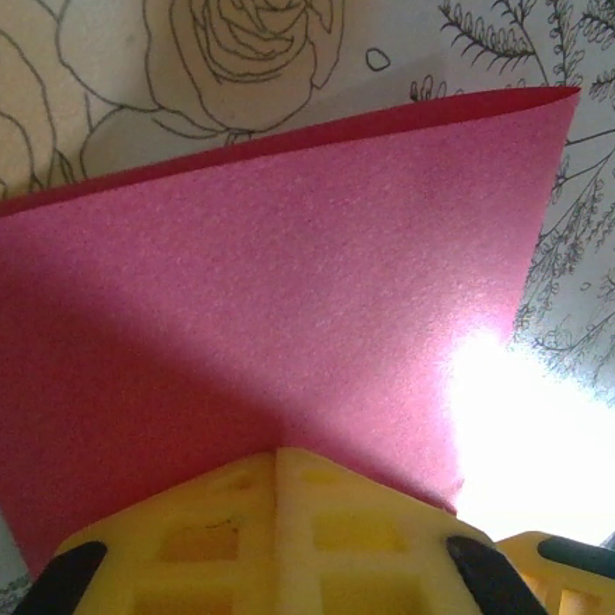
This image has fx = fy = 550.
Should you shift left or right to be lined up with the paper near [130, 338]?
Left
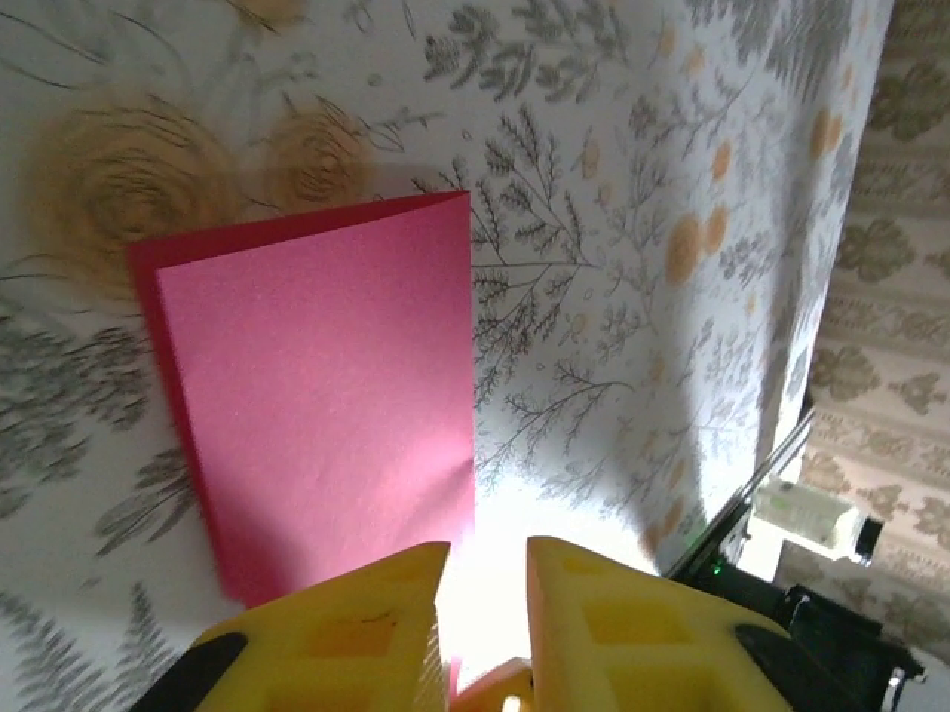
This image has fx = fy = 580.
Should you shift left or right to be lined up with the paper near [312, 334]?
Left
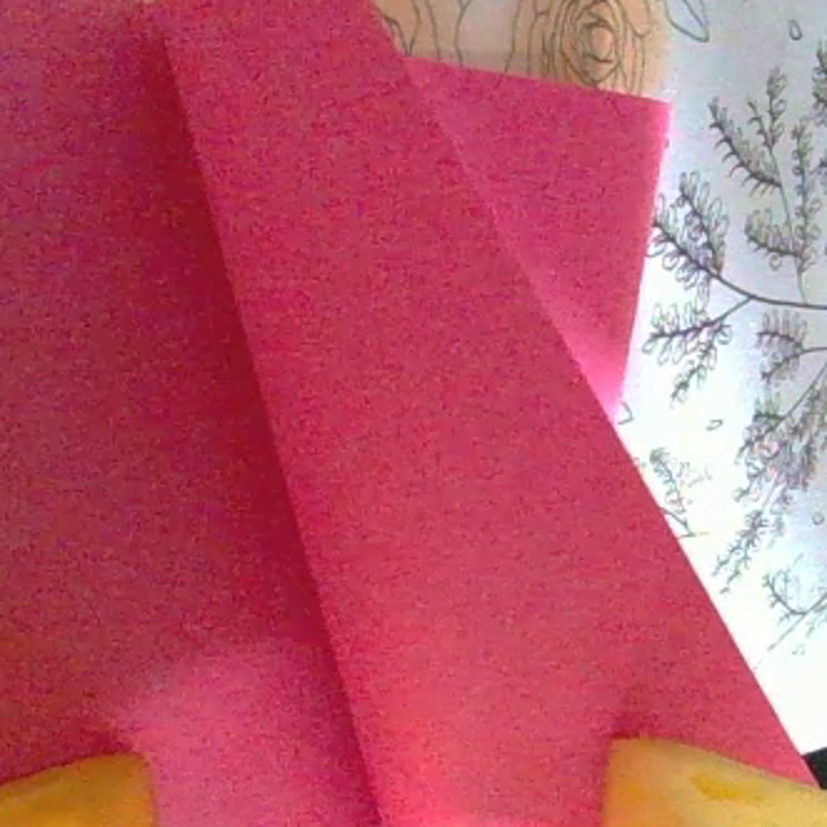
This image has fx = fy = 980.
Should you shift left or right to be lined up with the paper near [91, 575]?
Left
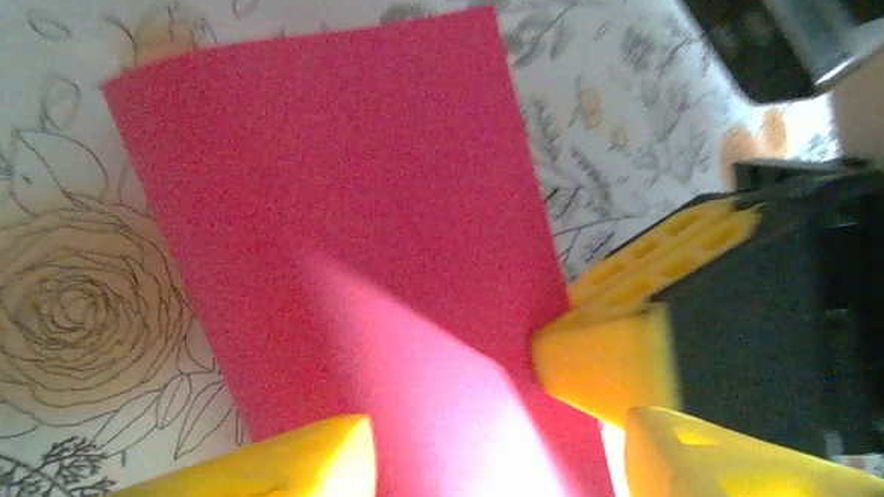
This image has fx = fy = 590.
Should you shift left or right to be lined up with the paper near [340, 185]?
Left
